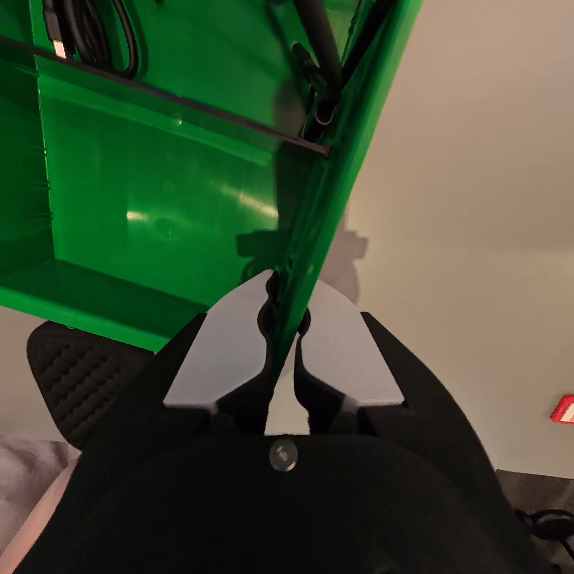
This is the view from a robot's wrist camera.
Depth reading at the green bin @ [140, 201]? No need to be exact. 7 inches
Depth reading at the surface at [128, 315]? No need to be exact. 7 inches
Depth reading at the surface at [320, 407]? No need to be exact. 3 inches
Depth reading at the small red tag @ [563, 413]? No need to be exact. 10 inches
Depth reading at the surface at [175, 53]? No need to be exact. 6 inches
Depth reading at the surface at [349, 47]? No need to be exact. 5 inches
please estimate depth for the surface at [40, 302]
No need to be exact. 6 inches
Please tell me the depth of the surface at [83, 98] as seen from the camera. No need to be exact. 6 inches
